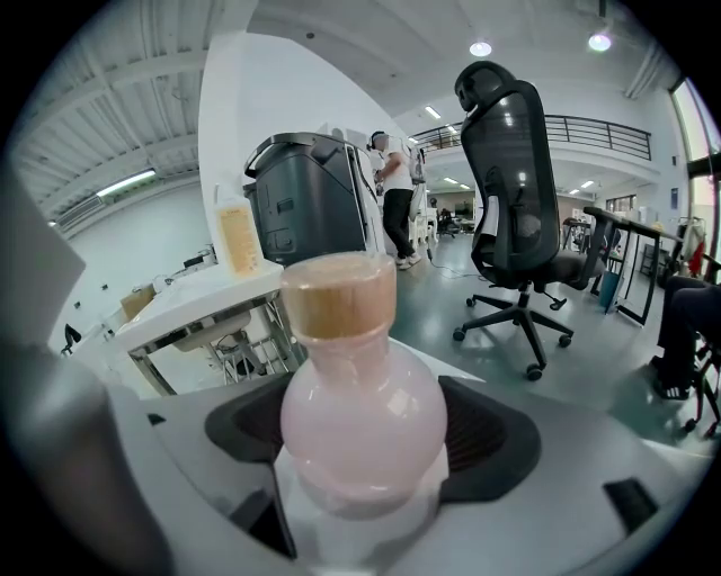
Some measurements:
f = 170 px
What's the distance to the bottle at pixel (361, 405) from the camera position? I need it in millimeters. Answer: 57 mm.
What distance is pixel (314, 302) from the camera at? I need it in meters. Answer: 0.051 m.
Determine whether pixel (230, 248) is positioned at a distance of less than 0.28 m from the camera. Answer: No.
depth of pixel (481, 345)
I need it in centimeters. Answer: 70.5 cm.
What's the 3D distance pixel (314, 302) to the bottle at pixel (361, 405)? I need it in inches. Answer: 1.7 in.
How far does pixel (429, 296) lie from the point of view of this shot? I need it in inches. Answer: 48.4 in.
